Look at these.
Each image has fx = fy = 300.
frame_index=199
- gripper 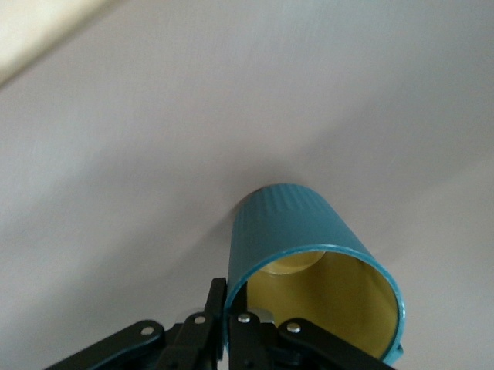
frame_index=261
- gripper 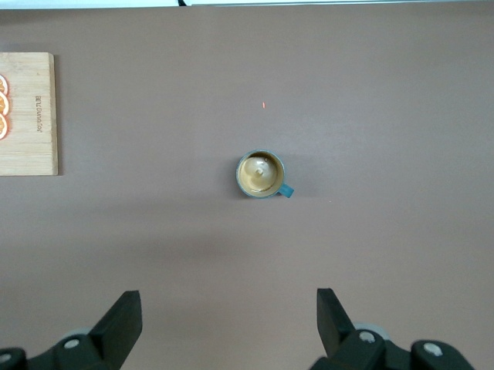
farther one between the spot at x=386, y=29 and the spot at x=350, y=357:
The spot at x=386, y=29
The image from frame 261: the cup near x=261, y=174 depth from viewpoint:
23.2 in
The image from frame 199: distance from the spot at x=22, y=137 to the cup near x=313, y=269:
8.5 in
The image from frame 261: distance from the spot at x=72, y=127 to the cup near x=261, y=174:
15.3 in
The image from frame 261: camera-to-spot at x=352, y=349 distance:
3.9 in
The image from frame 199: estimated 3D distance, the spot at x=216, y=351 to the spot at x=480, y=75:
9.3 in
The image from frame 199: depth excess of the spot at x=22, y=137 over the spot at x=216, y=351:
2.7 in
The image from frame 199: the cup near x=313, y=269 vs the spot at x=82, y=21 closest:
The spot at x=82, y=21
